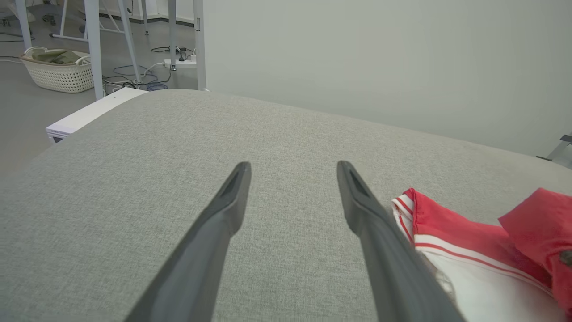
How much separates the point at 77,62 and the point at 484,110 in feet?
5.526

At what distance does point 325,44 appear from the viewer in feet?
2.015

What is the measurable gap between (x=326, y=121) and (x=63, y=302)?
41.5 centimetres

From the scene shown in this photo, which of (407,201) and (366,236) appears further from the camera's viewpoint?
(407,201)

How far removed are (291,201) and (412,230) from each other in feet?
0.441

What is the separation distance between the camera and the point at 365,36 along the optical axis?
58.4cm

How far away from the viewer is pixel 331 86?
67.8 cm

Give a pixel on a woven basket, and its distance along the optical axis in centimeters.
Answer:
[58, 71], 98.8 centimeters

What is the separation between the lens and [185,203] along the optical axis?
9.00 inches

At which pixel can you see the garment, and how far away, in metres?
(451, 228), 0.238 metres

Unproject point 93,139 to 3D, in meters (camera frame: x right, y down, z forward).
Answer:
(-0.274, -0.020, 0.301)

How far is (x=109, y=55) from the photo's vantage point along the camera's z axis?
5.251 ft

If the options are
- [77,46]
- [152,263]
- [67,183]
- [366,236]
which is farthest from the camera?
[77,46]

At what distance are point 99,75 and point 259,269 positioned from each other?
3.865ft

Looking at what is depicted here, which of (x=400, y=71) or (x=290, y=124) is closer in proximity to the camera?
(x=290, y=124)

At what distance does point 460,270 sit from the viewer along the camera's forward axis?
208 millimetres

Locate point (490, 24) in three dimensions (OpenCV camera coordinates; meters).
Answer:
(0.516, -0.321, 0.513)

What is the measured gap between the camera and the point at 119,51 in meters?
1.710

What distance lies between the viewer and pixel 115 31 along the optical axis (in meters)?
2.152
